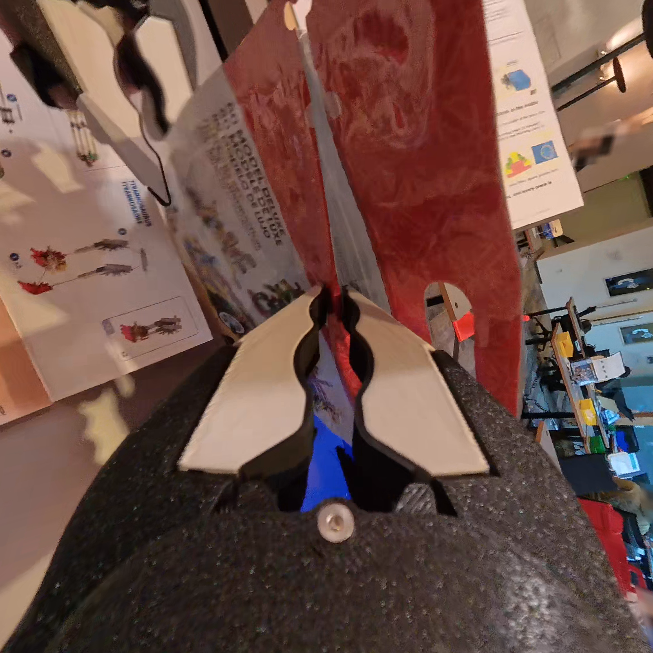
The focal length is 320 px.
Of pixel (x=325, y=159) and pixel (x=449, y=302), which sits deeper in the scene? Tell me briefly.
Answer:
Looks like pixel (x=449, y=302).
Determine the distance from pixel (x=132, y=446) to pixel (x=449, y=302). Answer in a sentence.
Answer:
It's about 1371 millimetres.
Estimate the distance from the camera to pixel (x=499, y=178). Answer in a sentence.
Answer:
I'd say 90 millimetres.
How much distance separates the camera from pixel (x=476, y=393)? Tell me briefly.
Answer:
Roughly 79 millimetres.
